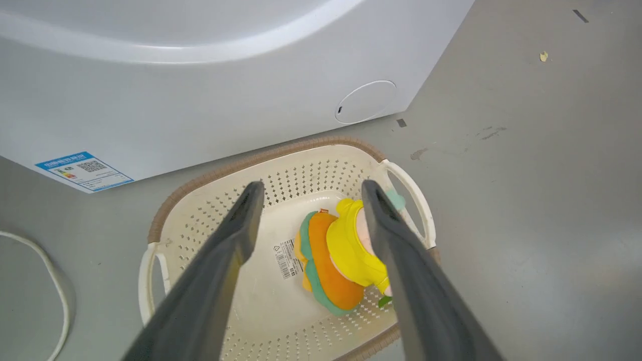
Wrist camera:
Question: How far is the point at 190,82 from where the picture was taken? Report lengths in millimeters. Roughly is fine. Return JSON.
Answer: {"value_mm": 295}

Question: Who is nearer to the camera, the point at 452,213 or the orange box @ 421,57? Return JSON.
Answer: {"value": null}

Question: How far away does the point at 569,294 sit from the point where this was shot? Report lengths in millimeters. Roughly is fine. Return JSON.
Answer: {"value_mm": 434}

